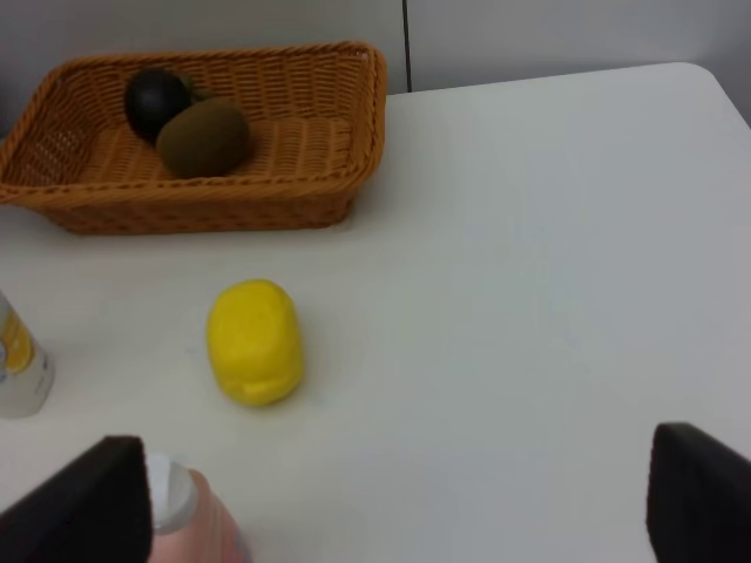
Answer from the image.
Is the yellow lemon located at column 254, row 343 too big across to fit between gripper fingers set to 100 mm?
No.
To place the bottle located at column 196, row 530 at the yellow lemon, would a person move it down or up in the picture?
Up.
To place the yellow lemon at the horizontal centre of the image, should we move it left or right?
Right.
